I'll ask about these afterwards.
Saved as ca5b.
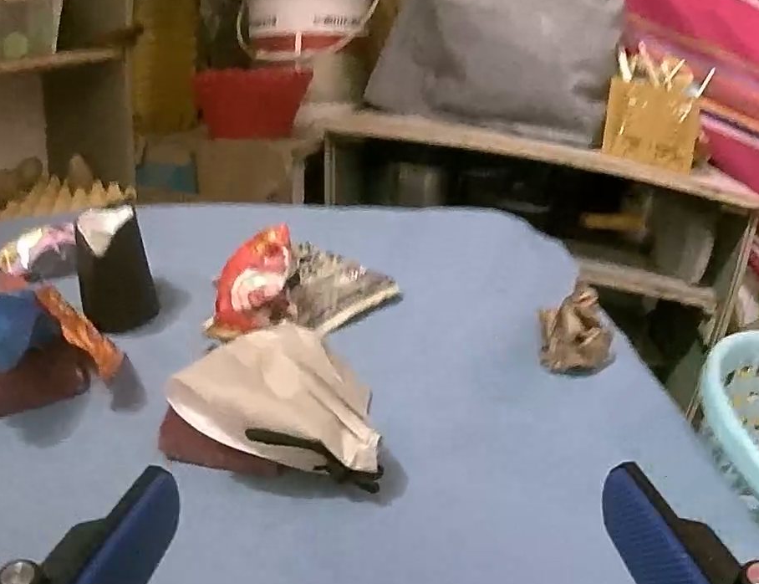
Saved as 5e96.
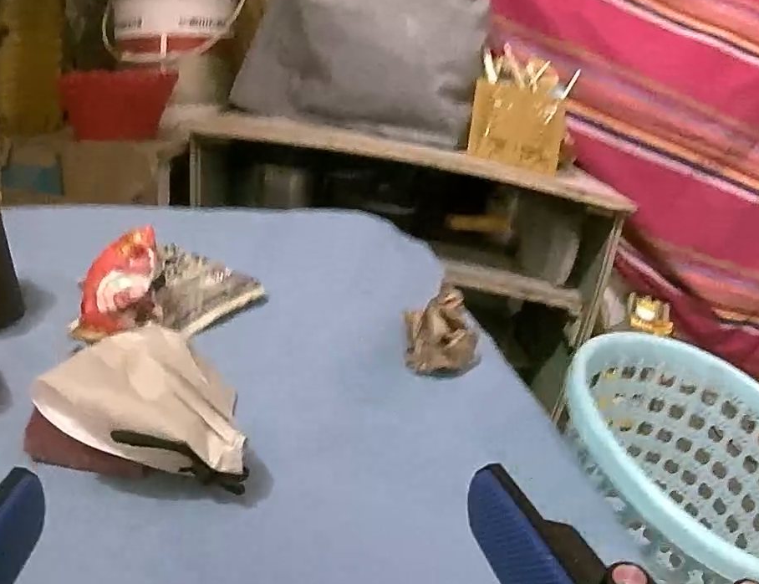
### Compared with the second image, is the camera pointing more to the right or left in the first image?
left

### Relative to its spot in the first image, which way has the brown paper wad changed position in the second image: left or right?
left

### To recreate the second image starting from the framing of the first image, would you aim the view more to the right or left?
right

